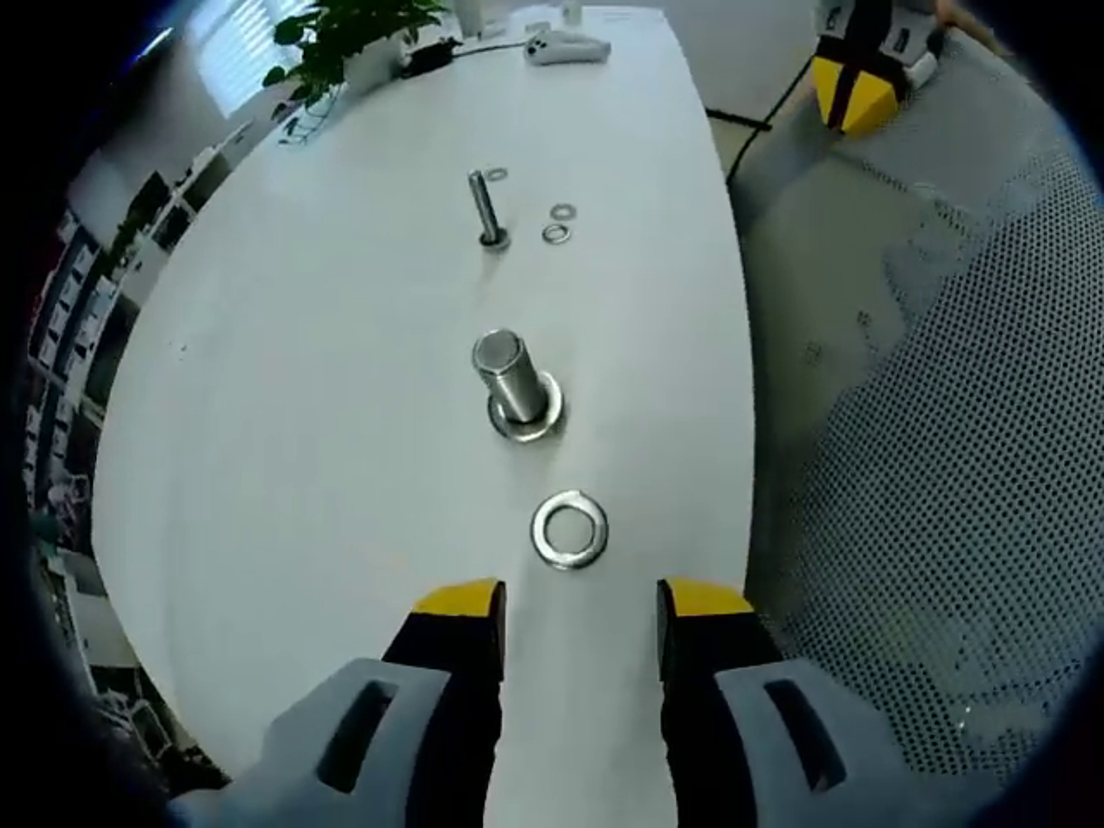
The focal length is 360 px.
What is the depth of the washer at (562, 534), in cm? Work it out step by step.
Physical size ~ 3.7 cm
Endpoints: (535, 548), (604, 513)
Size in the image = sqrt((604 - 535)**2 + (548 - 513)**2) = 77 px
Depth = focal length * physical size / size in the image = 360 * 3.7 / 77 = 17.3 cm
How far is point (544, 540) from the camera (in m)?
0.16
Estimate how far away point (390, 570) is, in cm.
16.3
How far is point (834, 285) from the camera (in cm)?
16.8
